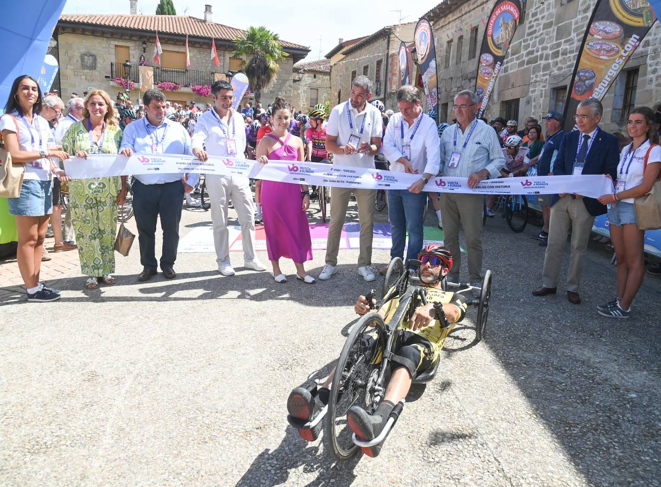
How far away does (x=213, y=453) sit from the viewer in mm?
2594

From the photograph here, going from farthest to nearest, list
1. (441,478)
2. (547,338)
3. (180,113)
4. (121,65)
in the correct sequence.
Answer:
(121,65) → (180,113) → (547,338) → (441,478)

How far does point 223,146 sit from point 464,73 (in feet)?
58.5

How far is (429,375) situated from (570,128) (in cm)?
681

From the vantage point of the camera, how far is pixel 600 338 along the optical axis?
4.29 metres

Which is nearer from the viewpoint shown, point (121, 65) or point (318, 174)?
point (318, 174)

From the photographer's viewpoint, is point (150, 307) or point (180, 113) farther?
point (180, 113)

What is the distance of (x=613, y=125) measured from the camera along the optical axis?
1184 cm

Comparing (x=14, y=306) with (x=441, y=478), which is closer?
(x=441, y=478)

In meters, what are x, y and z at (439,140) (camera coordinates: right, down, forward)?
(1.26, -1.18, 5.43)

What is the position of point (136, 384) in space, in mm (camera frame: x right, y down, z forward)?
(-1364, 989, 3322)

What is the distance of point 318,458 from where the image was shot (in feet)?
8.54

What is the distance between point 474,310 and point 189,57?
39704mm

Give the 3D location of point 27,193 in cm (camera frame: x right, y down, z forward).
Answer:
(-293, -48, 457)

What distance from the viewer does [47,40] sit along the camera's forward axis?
18.8 ft

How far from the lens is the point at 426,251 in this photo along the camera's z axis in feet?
12.5

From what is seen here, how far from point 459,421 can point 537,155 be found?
7994 mm

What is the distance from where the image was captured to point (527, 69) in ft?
51.4

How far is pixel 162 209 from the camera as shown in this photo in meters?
5.52

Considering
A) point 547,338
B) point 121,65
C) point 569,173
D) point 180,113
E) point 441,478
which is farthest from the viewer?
point 121,65

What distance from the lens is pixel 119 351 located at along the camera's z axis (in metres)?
3.80

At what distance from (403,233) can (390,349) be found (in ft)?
10.0

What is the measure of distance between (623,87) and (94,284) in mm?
12457
